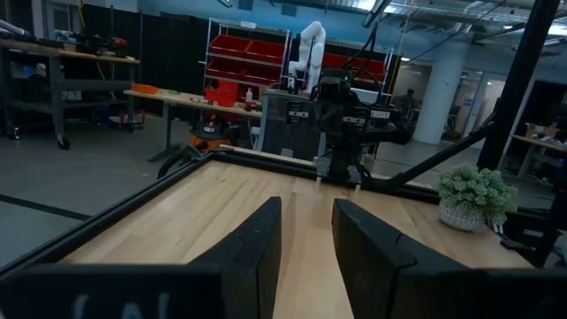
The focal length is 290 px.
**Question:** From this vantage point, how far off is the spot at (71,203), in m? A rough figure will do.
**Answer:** 2.11 m.

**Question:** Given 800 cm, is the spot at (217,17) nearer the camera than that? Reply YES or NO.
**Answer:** YES.

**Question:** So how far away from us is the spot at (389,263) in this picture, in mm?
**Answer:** 62 mm.

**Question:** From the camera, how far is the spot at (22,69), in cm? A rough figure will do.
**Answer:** 323 cm.

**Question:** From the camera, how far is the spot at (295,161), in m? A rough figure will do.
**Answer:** 0.90 m.

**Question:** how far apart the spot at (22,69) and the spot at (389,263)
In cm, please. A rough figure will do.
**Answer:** 450 cm.

